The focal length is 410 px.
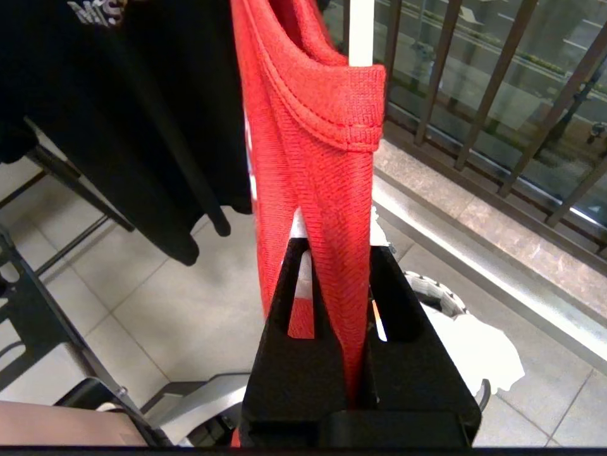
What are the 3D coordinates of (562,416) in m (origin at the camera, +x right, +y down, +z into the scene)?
(0.690, 0.501, 1.084)

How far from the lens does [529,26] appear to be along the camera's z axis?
0.758m

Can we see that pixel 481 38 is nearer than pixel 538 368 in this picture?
Yes

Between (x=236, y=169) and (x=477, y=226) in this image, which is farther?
(x=477, y=226)

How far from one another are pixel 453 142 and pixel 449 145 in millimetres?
16

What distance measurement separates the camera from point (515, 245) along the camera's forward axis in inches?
40.45

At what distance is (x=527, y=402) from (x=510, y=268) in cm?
37.0

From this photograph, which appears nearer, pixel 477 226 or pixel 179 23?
pixel 179 23

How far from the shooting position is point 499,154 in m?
1.013

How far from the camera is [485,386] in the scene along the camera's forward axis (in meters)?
0.796

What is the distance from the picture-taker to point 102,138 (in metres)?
0.562

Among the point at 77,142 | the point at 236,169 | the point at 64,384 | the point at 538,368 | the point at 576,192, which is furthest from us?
the point at 538,368

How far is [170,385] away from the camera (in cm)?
101.1

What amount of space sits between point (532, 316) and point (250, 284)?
0.847m

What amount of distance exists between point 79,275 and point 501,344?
1.334m

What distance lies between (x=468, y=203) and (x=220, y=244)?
31.72 inches

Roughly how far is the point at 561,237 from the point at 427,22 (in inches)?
23.32

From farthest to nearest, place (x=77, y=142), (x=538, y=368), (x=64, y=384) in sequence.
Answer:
1. (x=538, y=368)
2. (x=77, y=142)
3. (x=64, y=384)

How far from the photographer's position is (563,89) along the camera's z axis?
779mm

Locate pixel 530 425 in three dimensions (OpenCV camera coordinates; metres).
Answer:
(0.602, 0.525, 1.081)

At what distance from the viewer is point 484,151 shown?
1.042 metres

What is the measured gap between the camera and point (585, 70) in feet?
2.398

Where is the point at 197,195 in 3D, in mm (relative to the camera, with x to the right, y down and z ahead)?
(-181, -56, 699)
